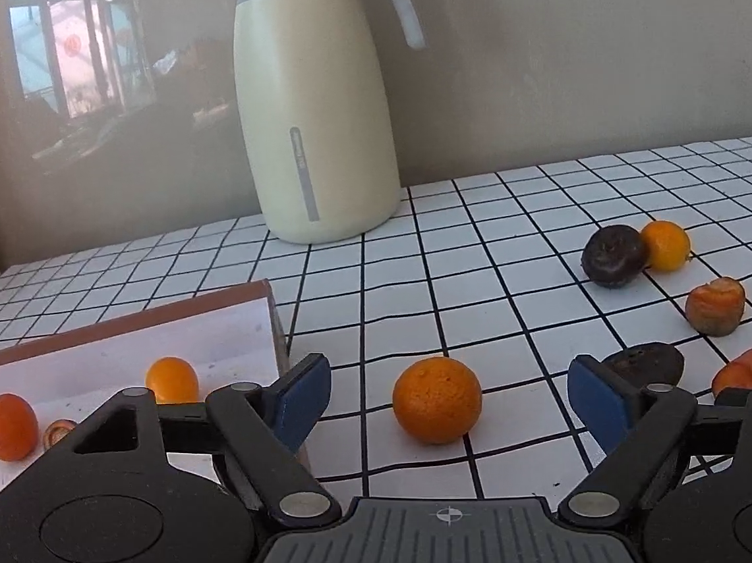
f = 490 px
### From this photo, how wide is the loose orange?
Roughly 39 mm.

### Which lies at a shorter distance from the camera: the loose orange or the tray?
That would be the loose orange.

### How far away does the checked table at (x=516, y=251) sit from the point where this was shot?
The depth is 369 mm.

